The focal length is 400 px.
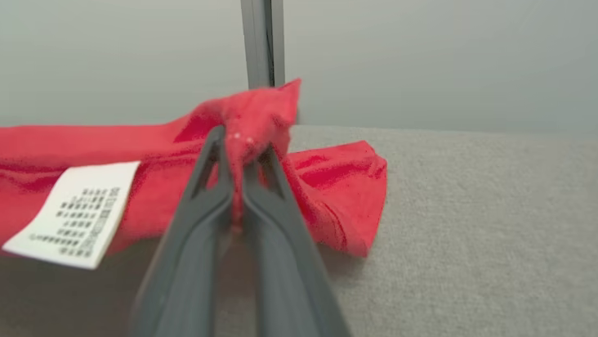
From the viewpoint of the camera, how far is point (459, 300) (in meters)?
0.24

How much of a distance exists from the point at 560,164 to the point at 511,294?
163 mm

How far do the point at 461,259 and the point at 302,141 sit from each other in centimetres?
17.1

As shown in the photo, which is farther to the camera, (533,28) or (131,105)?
(131,105)

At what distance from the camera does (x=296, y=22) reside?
60.0 cm

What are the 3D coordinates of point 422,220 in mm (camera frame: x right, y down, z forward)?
(82, 34, 289)

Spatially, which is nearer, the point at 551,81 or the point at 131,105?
the point at 551,81

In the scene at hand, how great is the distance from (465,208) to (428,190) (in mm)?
28

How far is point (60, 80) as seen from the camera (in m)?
0.71

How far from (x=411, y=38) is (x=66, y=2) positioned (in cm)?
57.4

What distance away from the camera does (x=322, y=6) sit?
581mm

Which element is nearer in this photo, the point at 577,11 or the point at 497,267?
the point at 497,267

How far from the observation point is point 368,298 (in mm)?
236

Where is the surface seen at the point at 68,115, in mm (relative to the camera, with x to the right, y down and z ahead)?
(-475, -105, 756)

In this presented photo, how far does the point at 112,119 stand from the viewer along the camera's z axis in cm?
74.6

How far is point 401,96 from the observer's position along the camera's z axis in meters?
0.66

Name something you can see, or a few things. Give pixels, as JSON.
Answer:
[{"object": "label", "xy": [75, 213]}]

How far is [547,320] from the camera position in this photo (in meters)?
0.23
